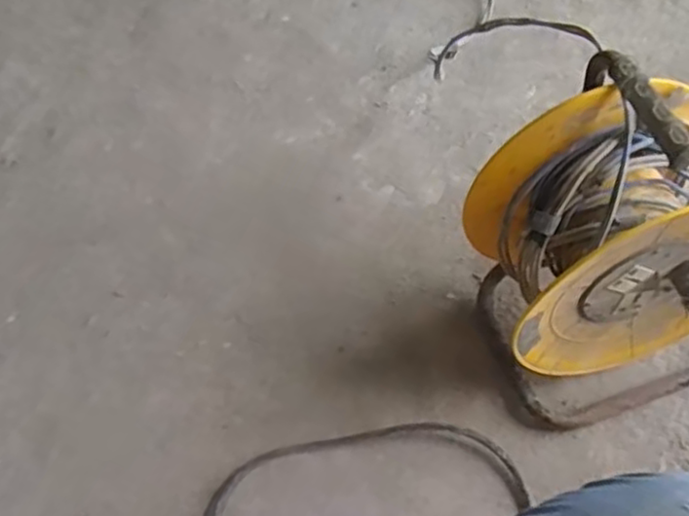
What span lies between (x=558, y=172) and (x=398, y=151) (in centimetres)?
42.4

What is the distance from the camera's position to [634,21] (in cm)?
108.1

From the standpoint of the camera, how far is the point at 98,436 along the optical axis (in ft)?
2.73

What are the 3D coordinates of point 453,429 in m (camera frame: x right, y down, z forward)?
(0.116, 0.177, 0.723)

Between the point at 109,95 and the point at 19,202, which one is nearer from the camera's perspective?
the point at 19,202

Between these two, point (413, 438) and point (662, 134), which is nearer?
point (662, 134)

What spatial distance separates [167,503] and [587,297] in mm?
485

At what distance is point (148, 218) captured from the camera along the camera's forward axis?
1020 millimetres

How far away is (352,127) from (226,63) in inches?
10.79

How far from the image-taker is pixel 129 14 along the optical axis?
136.8 cm

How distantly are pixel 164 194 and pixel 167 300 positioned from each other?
190 millimetres

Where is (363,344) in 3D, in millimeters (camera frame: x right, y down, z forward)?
(26, 101, 840)

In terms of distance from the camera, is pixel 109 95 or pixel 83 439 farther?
pixel 109 95

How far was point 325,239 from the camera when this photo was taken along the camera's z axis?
953 mm

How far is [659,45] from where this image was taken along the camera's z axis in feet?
3.43

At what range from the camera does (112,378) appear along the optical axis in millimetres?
870

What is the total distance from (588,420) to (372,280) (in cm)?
31.2

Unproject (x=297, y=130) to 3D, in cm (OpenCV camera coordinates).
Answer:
(-6.6, -19.4, 108.2)

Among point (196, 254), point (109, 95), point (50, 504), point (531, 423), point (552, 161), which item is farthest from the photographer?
point (109, 95)

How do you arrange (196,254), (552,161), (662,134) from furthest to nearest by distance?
(196,254) > (552,161) > (662,134)

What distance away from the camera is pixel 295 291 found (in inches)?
35.97

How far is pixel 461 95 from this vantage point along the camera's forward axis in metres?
1.07

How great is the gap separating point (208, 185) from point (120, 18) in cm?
50.6
